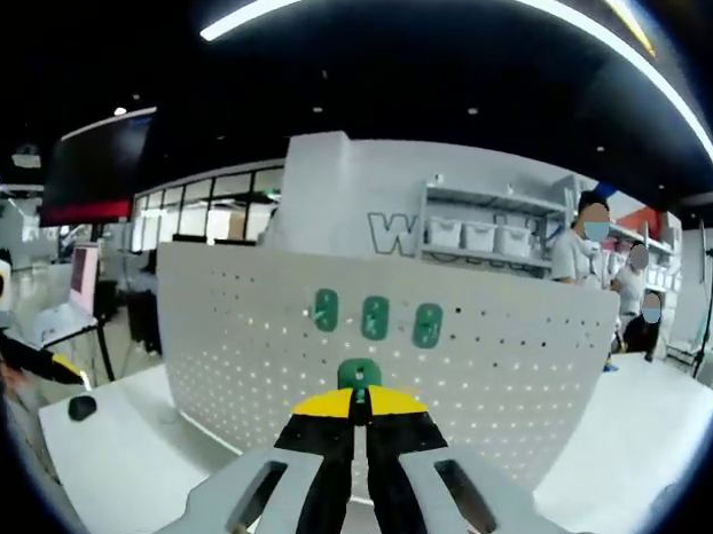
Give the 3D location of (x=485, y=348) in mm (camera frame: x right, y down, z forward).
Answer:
(127, 80, 205)

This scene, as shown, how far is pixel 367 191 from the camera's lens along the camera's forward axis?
2.794 meters

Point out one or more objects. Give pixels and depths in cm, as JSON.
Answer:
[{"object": "small green hook", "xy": [359, 374], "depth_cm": 12.5}, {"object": "white pegboard", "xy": [493, 369], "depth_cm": 20.2}]

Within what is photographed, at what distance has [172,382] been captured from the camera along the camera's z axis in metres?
0.358

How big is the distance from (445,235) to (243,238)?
313.3cm

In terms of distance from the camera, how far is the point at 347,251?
2.881 m

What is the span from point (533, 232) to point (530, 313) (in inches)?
112.87

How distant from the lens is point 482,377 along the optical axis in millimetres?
205

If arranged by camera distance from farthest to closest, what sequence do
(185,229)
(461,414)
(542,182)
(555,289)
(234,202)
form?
(185,229) > (234,202) > (542,182) > (461,414) > (555,289)

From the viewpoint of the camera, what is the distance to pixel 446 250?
2.009m

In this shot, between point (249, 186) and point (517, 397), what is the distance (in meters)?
4.300

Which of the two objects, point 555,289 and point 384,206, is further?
point 384,206

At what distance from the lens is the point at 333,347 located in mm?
248

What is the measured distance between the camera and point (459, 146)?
246.6 centimetres

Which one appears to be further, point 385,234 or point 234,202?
point 234,202

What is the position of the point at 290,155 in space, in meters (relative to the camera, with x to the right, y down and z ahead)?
(-0.832, -1.415, 2.762)

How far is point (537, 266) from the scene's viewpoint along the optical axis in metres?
1.955

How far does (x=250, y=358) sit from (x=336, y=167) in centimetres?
268.3
